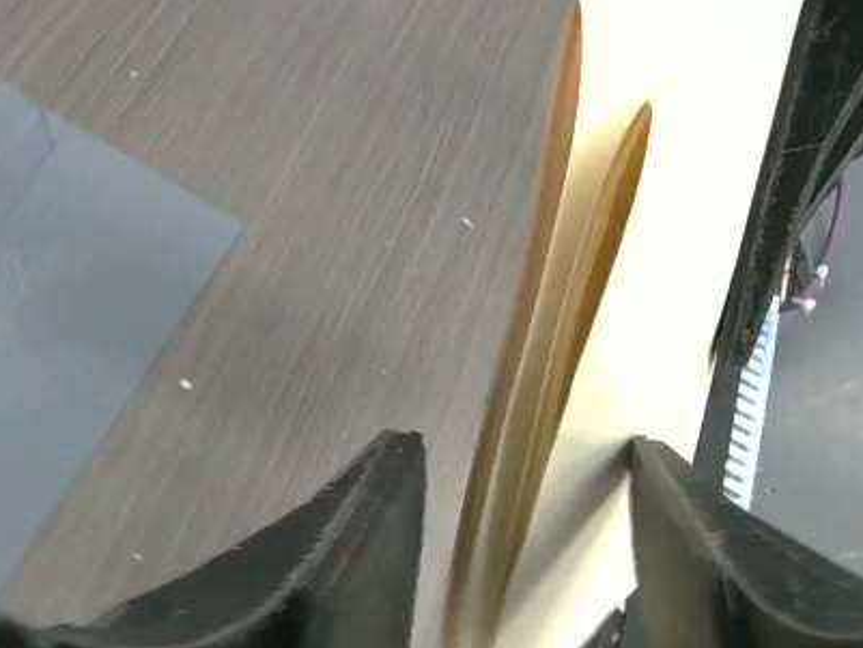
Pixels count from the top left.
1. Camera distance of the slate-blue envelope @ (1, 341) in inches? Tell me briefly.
Around 14 inches.
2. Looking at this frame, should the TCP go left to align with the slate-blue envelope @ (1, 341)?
yes
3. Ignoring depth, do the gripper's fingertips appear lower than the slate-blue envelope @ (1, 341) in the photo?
Yes.
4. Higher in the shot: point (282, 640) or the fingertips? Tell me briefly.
In the shot, the fingertips appear higher than point (282, 640).
